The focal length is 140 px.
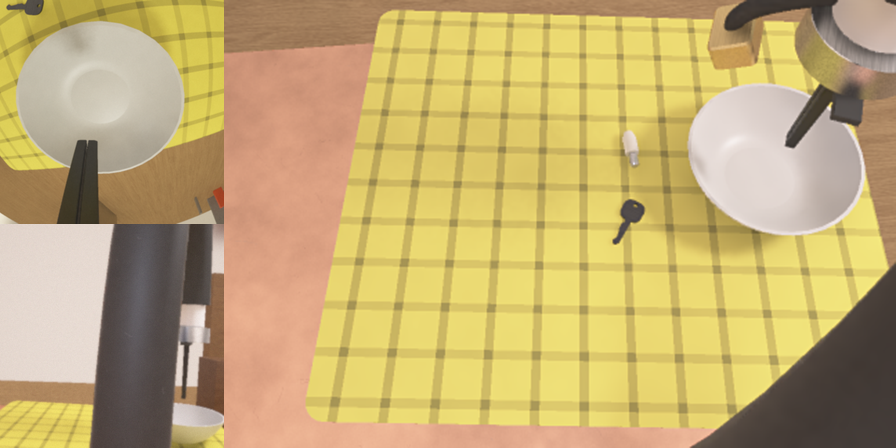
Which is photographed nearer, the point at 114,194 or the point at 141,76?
the point at 141,76

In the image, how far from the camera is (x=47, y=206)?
1867 mm

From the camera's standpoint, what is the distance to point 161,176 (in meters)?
1.441

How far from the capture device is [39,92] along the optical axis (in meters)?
0.132

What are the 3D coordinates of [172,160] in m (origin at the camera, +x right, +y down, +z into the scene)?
(0.618, 0.485, 1.307)

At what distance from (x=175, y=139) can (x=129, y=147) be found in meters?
0.082

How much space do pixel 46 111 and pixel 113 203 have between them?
6.754 ft

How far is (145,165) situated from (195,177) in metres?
0.871

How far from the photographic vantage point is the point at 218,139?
4.001 feet

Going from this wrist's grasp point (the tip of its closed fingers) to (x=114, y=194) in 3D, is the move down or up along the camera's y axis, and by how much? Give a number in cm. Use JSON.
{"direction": "down", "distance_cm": 101.8}

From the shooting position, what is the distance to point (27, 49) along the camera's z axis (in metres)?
0.131

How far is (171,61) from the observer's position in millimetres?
101

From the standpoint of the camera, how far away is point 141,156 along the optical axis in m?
0.159

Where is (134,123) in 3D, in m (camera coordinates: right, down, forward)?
(0.027, 0.014, 0.171)

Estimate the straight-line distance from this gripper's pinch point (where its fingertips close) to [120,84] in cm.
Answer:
8.0

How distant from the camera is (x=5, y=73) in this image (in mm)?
141

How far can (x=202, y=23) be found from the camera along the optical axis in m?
0.121

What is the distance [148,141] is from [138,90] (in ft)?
0.193

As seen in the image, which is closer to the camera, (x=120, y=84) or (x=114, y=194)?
(x=120, y=84)

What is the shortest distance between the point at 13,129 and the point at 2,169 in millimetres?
1896

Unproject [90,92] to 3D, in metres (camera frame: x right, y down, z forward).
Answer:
(-0.023, -0.022, 0.156)

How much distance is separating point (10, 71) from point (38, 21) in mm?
70

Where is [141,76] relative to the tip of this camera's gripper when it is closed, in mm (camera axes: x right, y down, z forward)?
(48, -58, 43)
